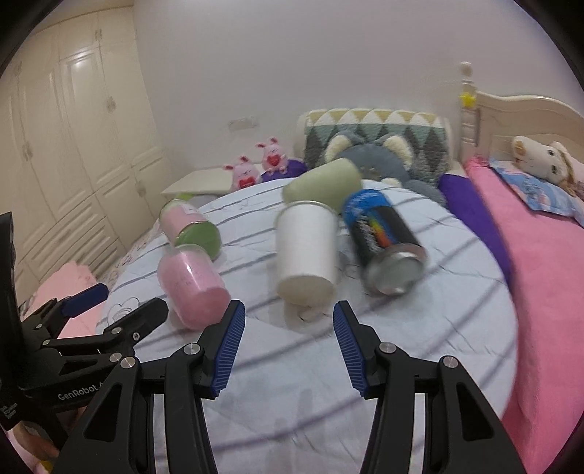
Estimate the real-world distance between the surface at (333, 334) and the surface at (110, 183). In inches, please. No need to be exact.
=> 75 inches
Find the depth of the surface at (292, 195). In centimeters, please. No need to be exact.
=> 29 centimeters
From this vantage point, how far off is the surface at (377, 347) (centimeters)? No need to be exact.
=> 8 centimeters
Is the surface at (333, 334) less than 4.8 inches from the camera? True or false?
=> false
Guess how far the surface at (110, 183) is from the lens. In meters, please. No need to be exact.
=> 1.30 meters
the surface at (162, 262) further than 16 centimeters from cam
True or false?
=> true
